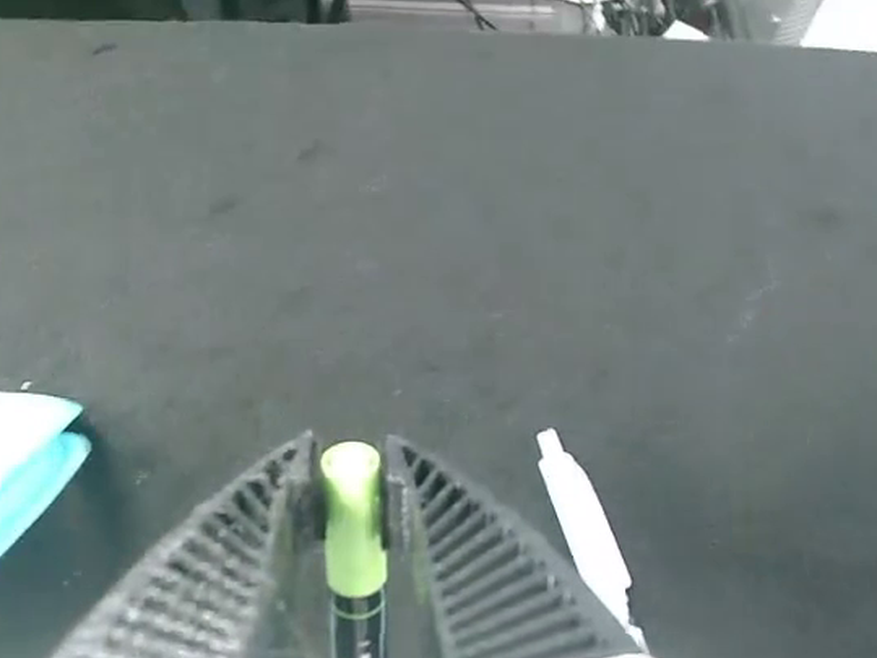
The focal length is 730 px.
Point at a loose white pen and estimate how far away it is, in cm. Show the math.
Position in the image: (590, 527)
Edge pixels: (568, 548), (610, 531)
Size in pixels = √((610 - 568)² + (548 - 531)²) = 45 px
Physical size ≈ 1.6 cm
Distance from the camera = focal length × physical size / size in pixels = 730 × 1.6 / 45 = 26.0 cm
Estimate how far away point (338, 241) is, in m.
0.324
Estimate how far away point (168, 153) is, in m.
0.352
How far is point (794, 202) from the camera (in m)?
0.328
